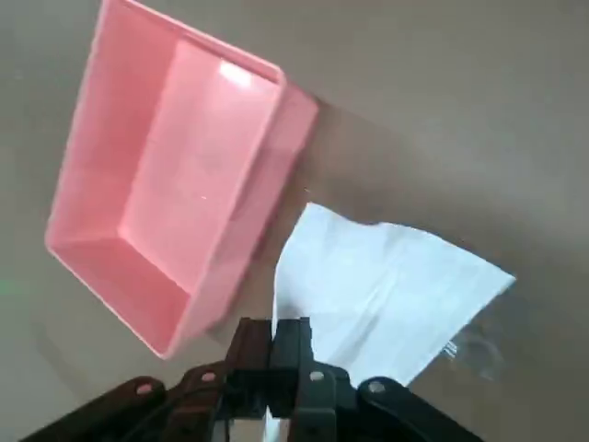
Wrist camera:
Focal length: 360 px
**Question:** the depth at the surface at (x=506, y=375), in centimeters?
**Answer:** 33.1

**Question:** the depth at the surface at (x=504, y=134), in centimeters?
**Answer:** 31.4

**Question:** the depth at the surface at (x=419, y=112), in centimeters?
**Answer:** 34.4

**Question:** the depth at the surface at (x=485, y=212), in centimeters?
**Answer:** 32.7

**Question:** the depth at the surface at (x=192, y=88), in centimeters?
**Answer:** 45.6

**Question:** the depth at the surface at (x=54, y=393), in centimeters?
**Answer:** 66.8

